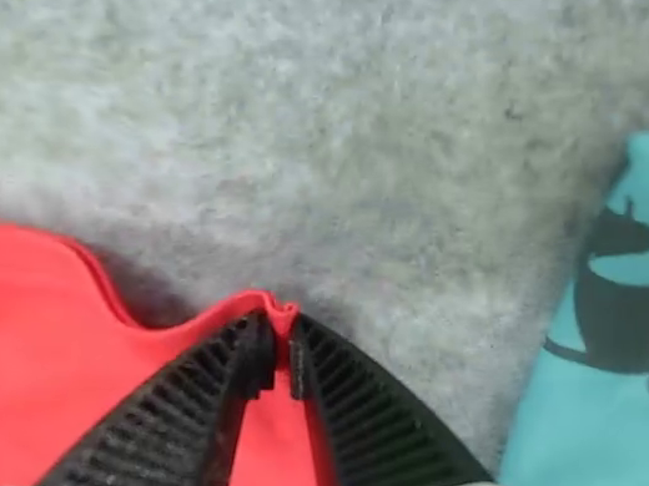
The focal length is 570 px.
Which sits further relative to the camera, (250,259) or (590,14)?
(250,259)

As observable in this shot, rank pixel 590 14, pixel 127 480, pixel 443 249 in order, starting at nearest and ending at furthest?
pixel 127 480 → pixel 590 14 → pixel 443 249

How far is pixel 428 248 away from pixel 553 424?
0.163ft

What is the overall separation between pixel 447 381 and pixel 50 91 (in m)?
0.111

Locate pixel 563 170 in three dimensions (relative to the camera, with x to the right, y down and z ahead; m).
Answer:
(0.049, -0.015, 0.118)

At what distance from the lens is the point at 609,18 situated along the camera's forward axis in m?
0.106

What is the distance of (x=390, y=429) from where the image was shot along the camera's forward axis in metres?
0.093

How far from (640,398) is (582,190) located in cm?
4.6

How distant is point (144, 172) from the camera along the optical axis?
0.393 feet

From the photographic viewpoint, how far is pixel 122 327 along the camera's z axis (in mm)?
128

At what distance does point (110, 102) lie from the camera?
4.48 inches

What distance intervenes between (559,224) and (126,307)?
0.099 metres

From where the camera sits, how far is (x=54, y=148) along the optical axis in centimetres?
11.8

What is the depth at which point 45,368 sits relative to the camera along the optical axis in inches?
5.44

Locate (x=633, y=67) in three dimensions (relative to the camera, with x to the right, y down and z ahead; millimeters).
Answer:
(58, -33, 109)

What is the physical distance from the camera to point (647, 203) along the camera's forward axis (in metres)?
0.105

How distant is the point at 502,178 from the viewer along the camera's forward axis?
11.9 centimetres

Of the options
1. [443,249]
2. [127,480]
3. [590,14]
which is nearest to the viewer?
[127,480]

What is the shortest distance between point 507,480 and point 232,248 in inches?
3.54

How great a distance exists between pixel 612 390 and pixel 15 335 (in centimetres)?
13.6

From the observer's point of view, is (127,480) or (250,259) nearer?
(127,480)

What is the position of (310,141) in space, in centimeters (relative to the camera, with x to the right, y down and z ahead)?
(-0.3, -2.1, 11.6)
